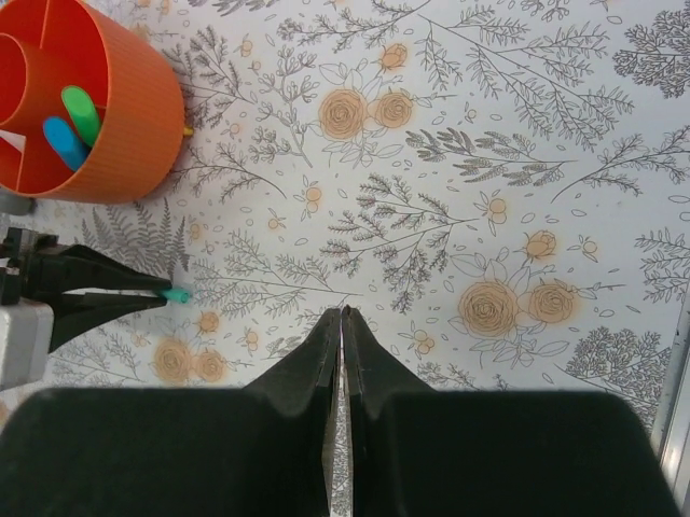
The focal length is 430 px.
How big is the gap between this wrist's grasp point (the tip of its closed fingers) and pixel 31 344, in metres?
0.165

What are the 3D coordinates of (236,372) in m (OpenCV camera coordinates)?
(-0.094, 0.094, 0.365)

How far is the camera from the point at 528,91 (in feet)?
0.931

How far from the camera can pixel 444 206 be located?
0.304m

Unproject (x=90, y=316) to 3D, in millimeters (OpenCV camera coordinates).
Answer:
(-176, 37, 290)

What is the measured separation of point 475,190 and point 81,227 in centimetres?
37.7

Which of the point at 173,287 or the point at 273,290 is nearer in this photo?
the point at 273,290

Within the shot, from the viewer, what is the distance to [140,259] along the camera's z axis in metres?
0.396

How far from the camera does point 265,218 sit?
35.2 centimetres

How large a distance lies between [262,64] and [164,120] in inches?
3.65

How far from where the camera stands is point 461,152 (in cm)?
29.9

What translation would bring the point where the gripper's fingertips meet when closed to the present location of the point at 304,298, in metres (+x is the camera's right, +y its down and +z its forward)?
(-0.032, 0.010, 0.193)

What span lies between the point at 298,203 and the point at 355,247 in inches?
2.36

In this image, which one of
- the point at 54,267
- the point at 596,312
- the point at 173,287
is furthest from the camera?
the point at 173,287

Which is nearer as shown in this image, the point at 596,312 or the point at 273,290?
the point at 596,312

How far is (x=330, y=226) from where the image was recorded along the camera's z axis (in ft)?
1.093

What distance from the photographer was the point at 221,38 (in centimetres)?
36.2

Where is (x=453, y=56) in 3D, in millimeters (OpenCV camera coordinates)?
(77, -147, 299)

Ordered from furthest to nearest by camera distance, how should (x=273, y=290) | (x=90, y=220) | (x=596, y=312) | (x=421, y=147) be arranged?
(x=90, y=220) → (x=273, y=290) → (x=421, y=147) → (x=596, y=312)

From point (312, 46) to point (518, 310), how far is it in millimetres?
255

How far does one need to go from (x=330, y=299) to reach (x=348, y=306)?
0.053 feet

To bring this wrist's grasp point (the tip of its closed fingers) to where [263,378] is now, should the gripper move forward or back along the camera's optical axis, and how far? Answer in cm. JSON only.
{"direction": "back", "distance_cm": 6.1}

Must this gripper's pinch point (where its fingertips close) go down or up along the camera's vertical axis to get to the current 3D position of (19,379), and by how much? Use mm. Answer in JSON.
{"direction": "down", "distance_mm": 37}

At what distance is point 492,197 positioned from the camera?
0.294 meters

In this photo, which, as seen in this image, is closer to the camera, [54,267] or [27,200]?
[54,267]

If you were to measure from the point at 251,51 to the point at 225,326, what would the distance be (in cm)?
23.5

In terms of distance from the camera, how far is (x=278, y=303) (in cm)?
35.0
